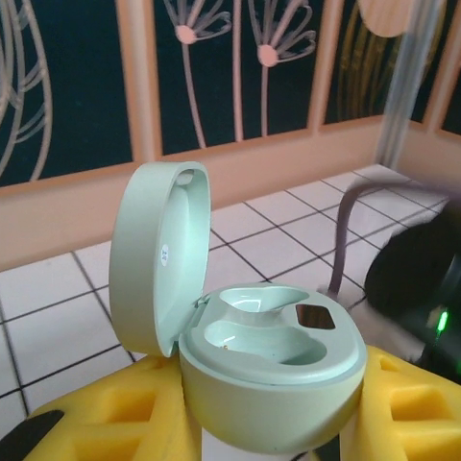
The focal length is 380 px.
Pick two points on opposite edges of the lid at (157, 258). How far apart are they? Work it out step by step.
Physical size ≈ 3.6 cm
Endpoints: (146, 353), (170, 162)
Apparent size = √((170 − 146)² + (353 − 162)²) = 193 px
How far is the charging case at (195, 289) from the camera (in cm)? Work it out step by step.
Physical size ≈ 5.6 cm
Endpoints: (118, 211), (337, 432)
Apparent size = √((337 − 118)² + (432 − 211)²) = 311 px
Distance = focal length × physical size / apparent size = 380 × 5.6 / 311 = 6.8 cm
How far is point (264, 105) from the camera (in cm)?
64.7
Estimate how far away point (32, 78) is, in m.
0.42
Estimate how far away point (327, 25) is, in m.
0.65
